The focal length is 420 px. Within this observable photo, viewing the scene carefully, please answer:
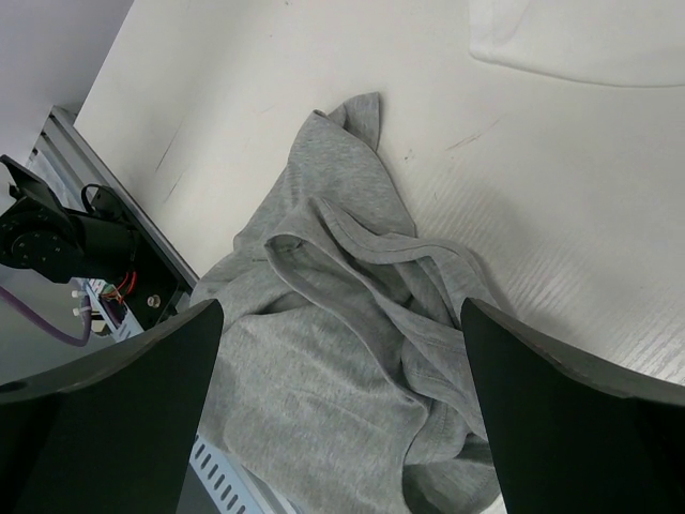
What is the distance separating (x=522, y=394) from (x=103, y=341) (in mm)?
490

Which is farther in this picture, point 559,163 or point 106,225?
point 106,225

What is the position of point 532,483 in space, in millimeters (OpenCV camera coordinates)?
(44, 52, 97)

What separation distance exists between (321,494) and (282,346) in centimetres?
10.9

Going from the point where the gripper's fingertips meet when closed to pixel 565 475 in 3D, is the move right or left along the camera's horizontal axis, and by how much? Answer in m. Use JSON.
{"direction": "right", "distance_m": 0.045}

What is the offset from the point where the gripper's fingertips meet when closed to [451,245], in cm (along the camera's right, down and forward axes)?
(6.7, -2.8, 10.5)

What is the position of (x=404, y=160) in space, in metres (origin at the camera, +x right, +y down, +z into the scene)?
(0.046, -0.078, 0.316)

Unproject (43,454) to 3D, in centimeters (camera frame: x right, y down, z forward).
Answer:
(-4.6, 3.0, 6.4)

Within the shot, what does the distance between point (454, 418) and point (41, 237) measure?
1.171ft

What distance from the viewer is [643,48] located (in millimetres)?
247

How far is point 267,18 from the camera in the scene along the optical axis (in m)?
0.409

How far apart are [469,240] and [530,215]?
0.041 m

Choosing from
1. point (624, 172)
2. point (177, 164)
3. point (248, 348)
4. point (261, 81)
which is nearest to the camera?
point (624, 172)

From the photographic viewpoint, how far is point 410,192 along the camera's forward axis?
1.019 feet

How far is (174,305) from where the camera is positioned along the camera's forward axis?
0.419 metres

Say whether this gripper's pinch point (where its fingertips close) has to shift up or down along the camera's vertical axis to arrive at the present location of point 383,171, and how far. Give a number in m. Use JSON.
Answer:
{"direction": "up", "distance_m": 0.085}

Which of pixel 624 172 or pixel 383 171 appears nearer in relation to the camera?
pixel 624 172

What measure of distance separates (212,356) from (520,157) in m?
0.232

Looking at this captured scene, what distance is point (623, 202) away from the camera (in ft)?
0.796

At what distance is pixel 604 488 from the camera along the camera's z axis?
0.071m

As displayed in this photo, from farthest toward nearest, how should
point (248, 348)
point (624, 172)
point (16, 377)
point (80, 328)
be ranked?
point (16, 377) > point (80, 328) > point (248, 348) > point (624, 172)

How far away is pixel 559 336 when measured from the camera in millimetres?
251

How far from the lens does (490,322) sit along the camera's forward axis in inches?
4.88

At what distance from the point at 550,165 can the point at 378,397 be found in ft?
0.621

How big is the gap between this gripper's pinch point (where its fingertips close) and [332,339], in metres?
0.135

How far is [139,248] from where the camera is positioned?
0.440 m

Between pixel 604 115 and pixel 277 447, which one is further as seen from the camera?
pixel 277 447
